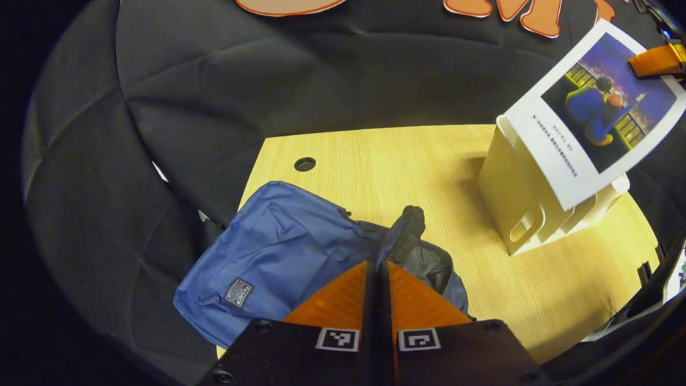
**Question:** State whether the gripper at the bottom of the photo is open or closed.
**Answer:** Closed

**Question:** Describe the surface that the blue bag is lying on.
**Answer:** It is lying on a light wood-grain tabletop.

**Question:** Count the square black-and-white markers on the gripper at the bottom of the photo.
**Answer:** Two

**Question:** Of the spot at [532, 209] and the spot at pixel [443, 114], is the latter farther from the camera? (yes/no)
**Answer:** Yes

